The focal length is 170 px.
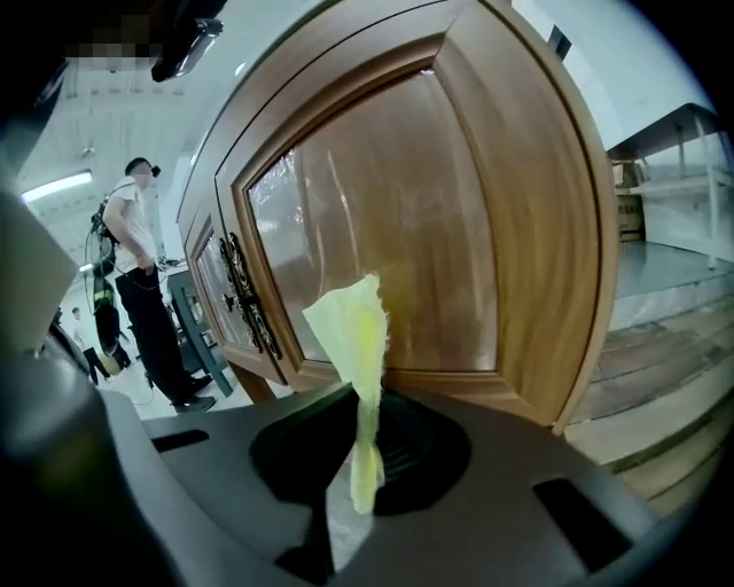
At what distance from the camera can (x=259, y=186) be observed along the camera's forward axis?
11.9 centimetres

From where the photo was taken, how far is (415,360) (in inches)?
4.24

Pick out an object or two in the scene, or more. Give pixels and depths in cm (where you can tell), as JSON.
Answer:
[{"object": "brown panelled wooden cabinet door", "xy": [401, 206], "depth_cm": 8.1}, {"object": "pale yellow cloth", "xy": [353, 334]}]

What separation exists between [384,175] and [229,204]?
0.516 ft

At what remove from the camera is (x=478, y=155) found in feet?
0.181

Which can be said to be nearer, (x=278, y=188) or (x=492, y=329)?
(x=492, y=329)

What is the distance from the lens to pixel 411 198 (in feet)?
0.253

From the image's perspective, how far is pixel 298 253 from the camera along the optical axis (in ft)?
0.404

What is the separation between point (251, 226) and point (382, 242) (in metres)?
0.125

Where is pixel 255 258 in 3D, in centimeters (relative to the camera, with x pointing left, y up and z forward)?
(10.3, 3.6, 14.3)

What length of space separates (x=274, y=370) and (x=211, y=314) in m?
0.237

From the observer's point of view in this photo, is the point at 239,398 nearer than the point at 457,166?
No

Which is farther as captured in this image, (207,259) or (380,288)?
(207,259)

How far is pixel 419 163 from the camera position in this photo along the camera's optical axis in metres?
0.069

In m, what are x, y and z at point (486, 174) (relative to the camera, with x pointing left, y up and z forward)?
(-0.052, 0.053, 0.057)

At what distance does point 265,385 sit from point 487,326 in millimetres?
533

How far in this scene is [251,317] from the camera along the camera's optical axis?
0.170m

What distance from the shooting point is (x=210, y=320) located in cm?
30.2
